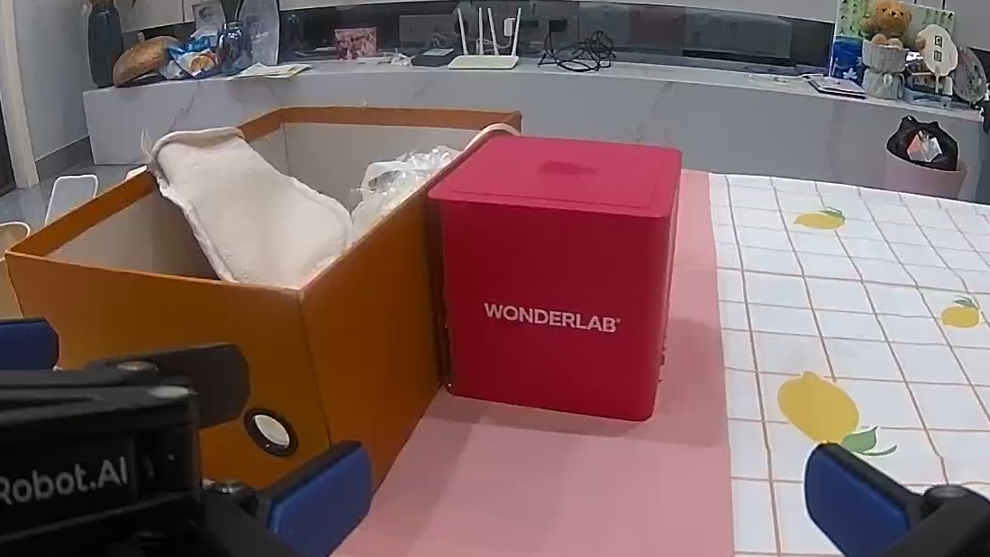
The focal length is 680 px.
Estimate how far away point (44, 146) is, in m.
1.908
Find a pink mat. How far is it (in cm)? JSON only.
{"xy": [567, 491], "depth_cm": 30.1}
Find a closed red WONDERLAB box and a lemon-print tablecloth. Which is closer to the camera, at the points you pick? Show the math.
Closed red WONDERLAB box: at (562, 275), depth ≈ 31.3 cm
Lemon-print tablecloth: at (963, 329), depth ≈ 43.5 cm
Depths: 31.3 < 43.5
Closer: closed red WONDERLAB box
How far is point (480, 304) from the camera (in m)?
0.328
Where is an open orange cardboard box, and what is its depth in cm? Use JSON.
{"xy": [359, 338], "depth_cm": 26.2}
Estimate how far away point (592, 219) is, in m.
0.298
